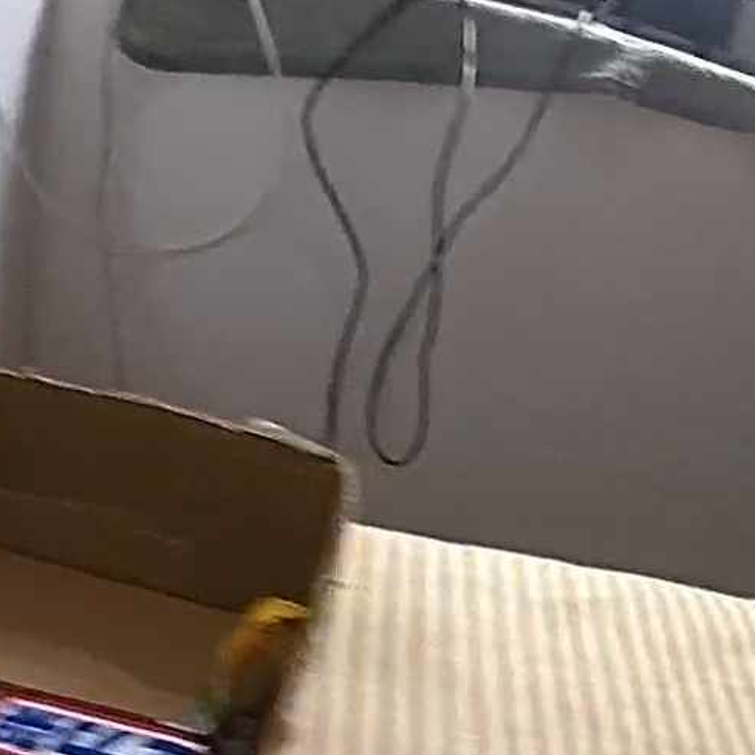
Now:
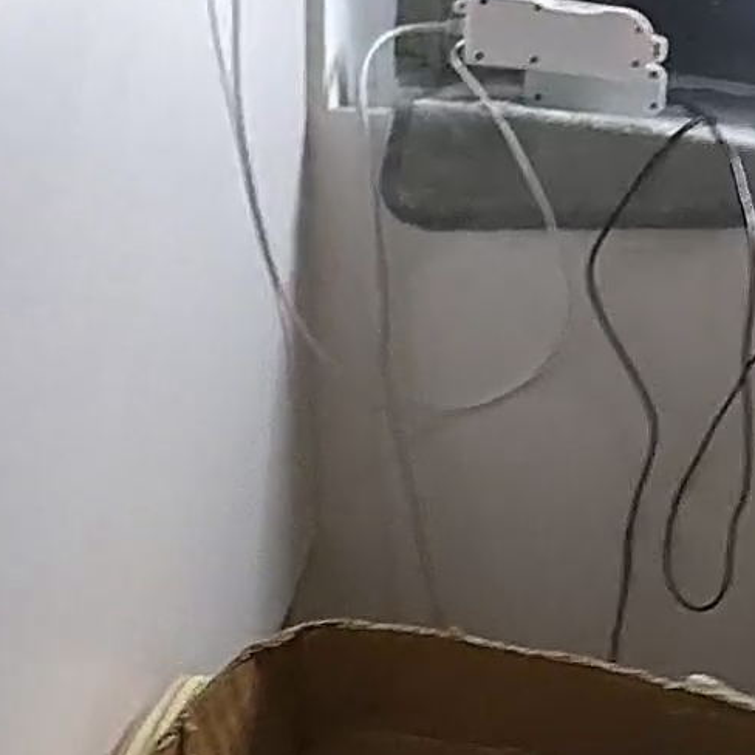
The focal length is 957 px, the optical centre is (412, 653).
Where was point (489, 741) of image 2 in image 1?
[62, 493]
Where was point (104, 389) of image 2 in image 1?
out of view
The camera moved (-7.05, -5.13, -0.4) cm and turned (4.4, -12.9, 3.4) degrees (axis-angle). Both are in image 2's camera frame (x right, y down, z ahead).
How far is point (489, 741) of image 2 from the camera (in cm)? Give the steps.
Same point in image 1: (62, 493)
Lens distortion: too large to triangulate
Depth ≈ 30.7 cm
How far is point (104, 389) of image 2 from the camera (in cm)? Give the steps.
Same point in image 1: out of view, so can't triangulate
Depth ≈ 32.6 cm
